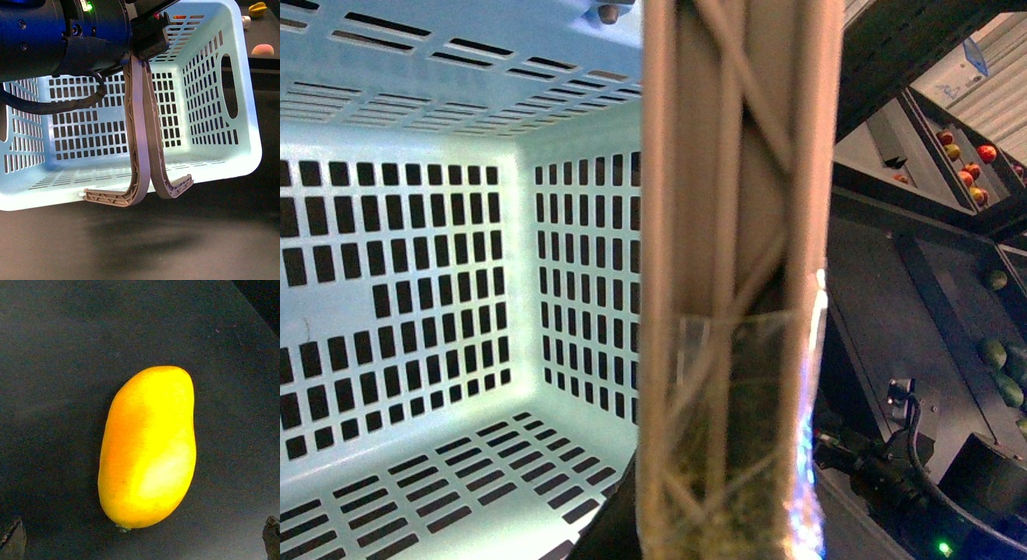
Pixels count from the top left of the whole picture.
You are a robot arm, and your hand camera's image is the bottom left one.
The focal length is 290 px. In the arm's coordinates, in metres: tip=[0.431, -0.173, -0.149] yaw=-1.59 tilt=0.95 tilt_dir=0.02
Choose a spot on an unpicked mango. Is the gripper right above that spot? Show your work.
Unpicked mango: pixel (149, 446)
Going straight down, the gripper lands at: (133, 554)
Offset right in the image ≈ 0.009 m
Offset up in the image ≈ 0.054 m
Image right, in the arm's axes = (cos(yaw), sin(yaw)) = (cos(-1.59), sin(-1.59)) = (-0.019, -1.000)
Image up, in the arm's axes = (-sin(yaw), cos(yaw)) = (1.000, -0.019)
Move = offset right * image right + offset up * image up = 0.009 * (-0.019, -1.000) + 0.054 * (1.000, -0.019) = (0.054, -0.010) m
New position = tip + move = (0.431, -0.173) + (0.054, -0.010) = (0.485, -0.183) m
Distance to move = sqrt(0.054^2 + (-0.010)^2) = 0.055 m
Lined up (within 0.02 m)? 0.055 >= 0.02, so no
